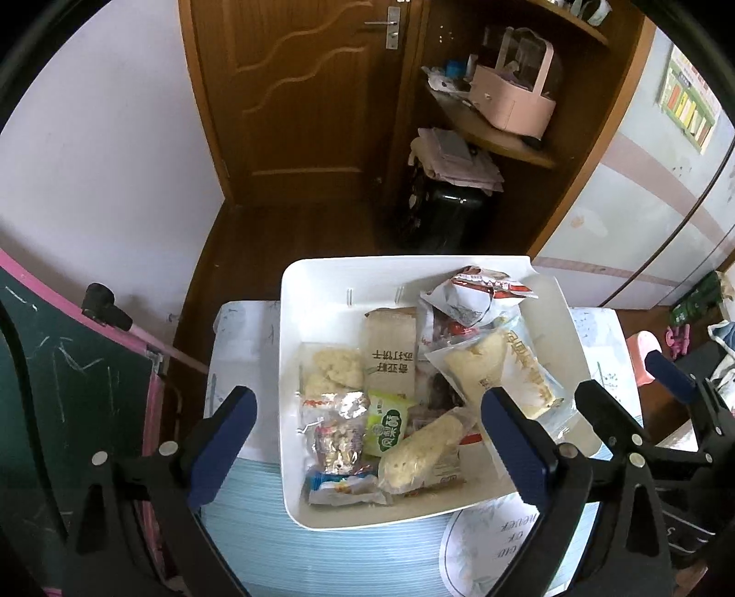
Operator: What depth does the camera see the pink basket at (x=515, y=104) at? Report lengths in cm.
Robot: 49.2 cm
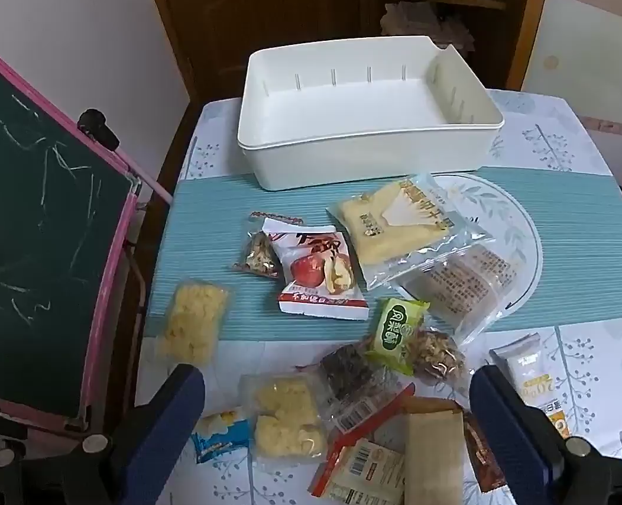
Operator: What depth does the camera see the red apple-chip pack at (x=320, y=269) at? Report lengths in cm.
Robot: 32.3 cm
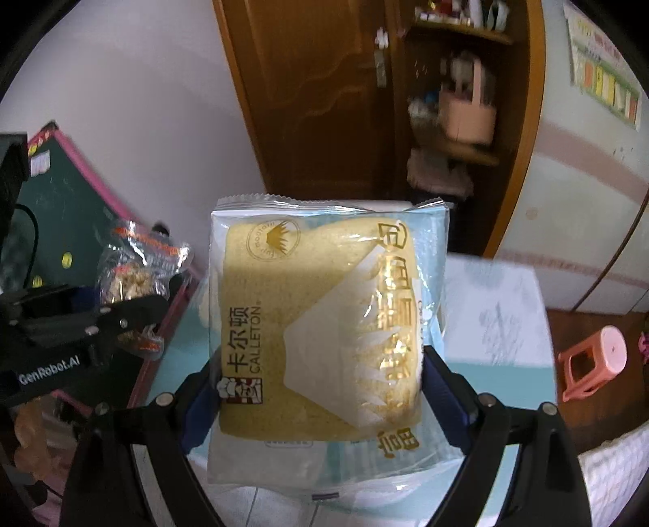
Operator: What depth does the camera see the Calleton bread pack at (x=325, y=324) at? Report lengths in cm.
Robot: 9.4 cm
